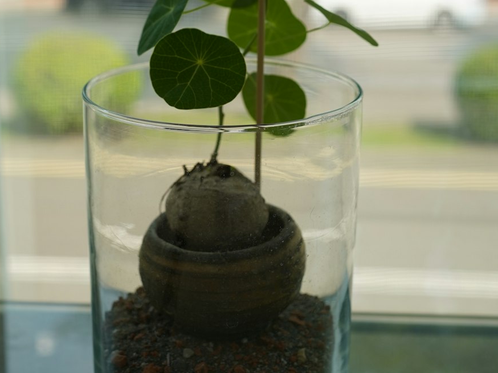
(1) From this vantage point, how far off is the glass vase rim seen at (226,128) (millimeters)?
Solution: 549
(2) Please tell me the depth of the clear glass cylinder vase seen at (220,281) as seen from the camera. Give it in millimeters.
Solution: 566
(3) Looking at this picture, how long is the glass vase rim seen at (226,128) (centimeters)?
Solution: 11.8
